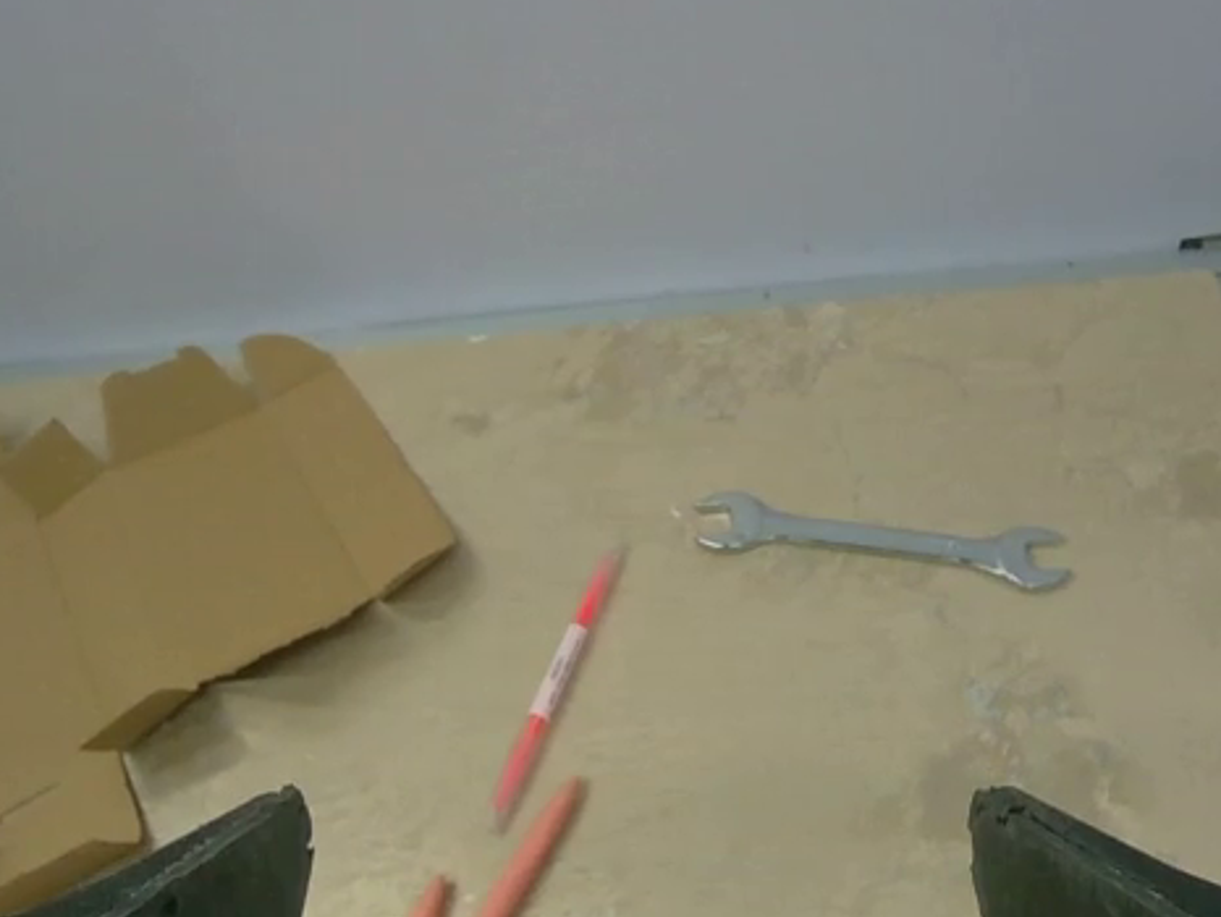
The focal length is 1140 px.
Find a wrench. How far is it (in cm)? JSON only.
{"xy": [999, 554], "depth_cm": 51.5}
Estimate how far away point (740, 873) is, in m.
0.45
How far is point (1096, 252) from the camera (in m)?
0.65
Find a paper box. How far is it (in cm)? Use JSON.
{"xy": [51, 585], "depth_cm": 60.4}
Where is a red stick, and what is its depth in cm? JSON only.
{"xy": [546, 834], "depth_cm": 46.9}
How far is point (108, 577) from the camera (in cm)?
60.1
